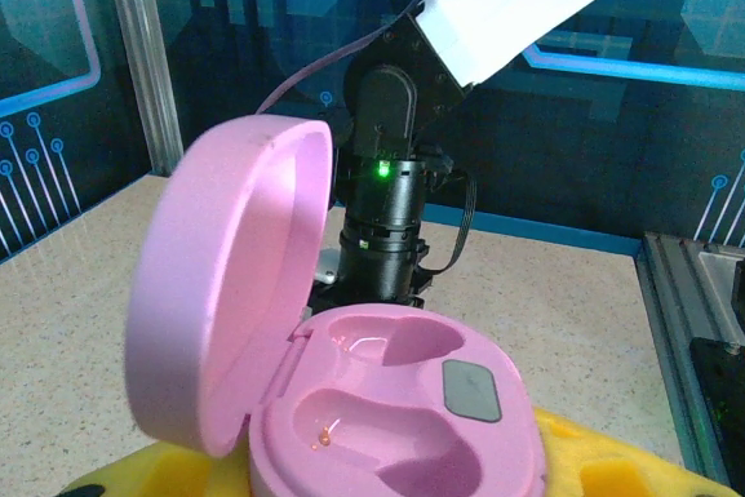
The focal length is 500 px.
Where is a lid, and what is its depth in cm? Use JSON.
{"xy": [196, 313], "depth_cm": 5.2}
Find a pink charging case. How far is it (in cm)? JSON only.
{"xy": [385, 415], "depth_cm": 7.1}
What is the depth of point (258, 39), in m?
0.680
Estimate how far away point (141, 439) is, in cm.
38.0
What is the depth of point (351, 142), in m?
0.320
